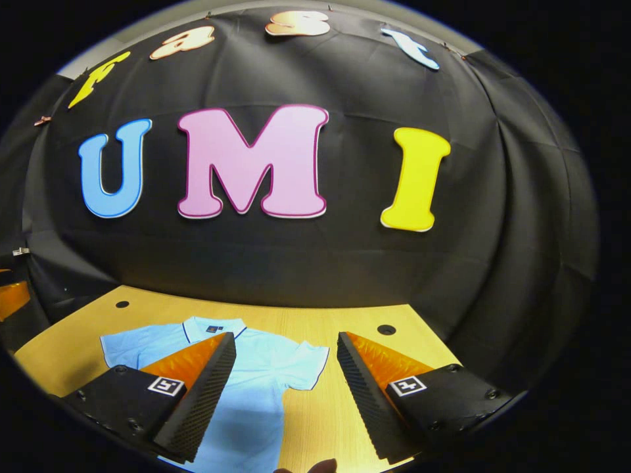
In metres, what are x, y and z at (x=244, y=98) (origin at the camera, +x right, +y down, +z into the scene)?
(-0.156, -0.390, 0.394)

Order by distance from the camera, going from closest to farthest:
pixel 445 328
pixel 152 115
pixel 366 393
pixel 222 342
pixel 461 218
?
1. pixel 366 393
2. pixel 222 342
3. pixel 152 115
4. pixel 461 218
5. pixel 445 328

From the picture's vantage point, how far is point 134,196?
0.40 metres

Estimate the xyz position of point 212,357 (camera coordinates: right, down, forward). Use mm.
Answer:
(-57, 80, 93)

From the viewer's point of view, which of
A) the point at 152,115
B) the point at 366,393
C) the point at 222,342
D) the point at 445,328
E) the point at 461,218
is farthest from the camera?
the point at 445,328

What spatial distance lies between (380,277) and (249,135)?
0.55 metres

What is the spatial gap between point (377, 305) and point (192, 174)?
678 millimetres

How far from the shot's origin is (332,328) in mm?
506

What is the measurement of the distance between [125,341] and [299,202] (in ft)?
2.00

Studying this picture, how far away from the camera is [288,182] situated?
1.526ft

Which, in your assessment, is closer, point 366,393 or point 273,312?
point 366,393

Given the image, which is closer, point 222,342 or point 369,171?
point 222,342

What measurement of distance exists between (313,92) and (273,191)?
0.31 meters

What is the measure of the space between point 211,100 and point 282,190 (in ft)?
1.10

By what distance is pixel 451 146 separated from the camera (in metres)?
0.46

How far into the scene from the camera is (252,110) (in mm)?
406

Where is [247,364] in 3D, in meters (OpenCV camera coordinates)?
(-0.128, 0.294, 0.339)

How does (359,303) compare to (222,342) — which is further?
(359,303)

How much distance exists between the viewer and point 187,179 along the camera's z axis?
1.392 ft

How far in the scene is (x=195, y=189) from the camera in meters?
0.44

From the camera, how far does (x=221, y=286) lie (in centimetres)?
55.8

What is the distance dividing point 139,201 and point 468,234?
3.156ft

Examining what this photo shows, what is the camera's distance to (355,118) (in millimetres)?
439
